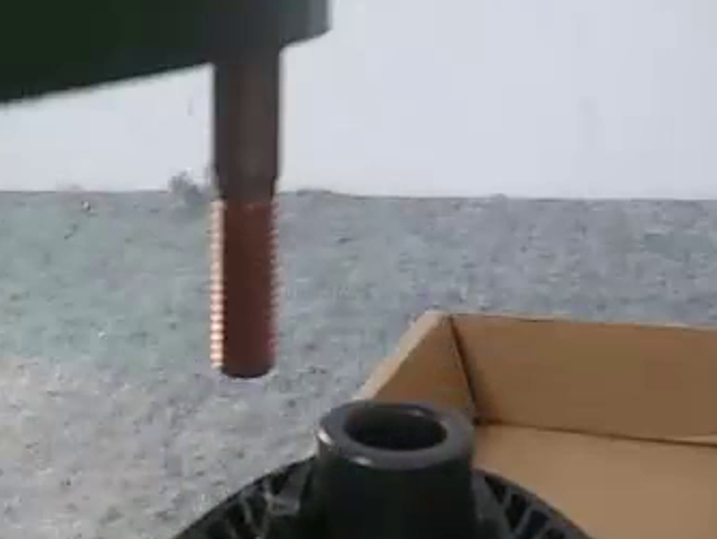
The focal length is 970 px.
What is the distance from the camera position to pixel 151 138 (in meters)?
0.540

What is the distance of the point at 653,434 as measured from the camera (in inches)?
10.44

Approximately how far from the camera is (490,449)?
279 mm

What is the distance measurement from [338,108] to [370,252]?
86mm

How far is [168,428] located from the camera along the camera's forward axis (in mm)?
333

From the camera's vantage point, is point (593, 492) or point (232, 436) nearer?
point (593, 492)

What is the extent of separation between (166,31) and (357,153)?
375 mm

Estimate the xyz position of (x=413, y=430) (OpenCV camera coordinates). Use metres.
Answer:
(0.007, 0.020, 0.120)

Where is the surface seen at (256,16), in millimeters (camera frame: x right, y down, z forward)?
(-12, -31, 120)

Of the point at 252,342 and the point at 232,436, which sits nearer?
the point at 252,342

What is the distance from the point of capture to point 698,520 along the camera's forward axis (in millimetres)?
237

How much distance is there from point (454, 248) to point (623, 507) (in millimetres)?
182

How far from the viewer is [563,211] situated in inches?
16.55

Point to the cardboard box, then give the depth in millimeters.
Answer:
[713, 396], 257 millimeters

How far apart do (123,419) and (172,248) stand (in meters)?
0.146

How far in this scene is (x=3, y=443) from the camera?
1.139 ft

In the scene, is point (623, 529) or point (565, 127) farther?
point (565, 127)

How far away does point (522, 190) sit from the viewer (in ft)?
1.458
